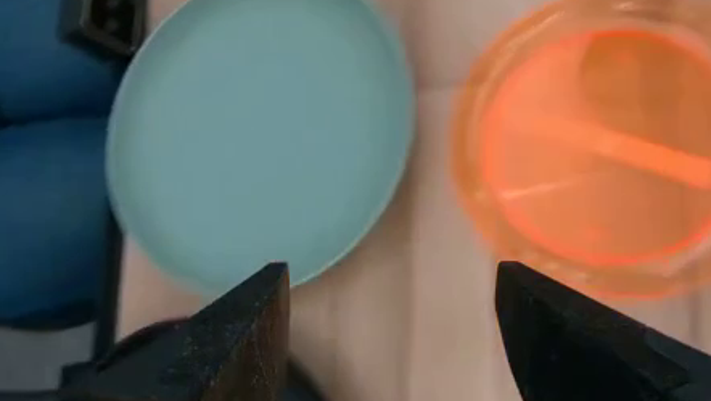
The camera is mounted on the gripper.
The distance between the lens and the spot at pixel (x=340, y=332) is 29 centimeters.
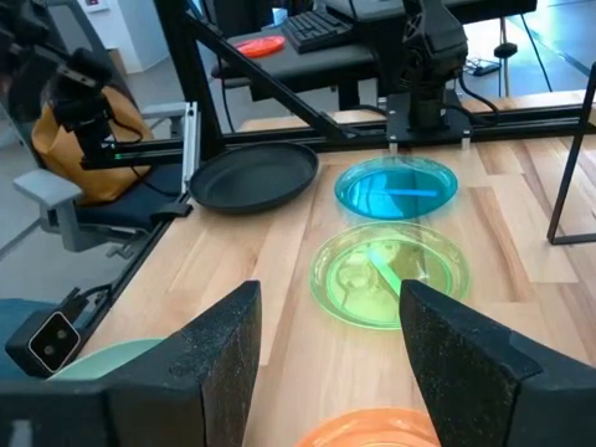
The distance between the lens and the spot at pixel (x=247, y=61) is 61 centimeters.
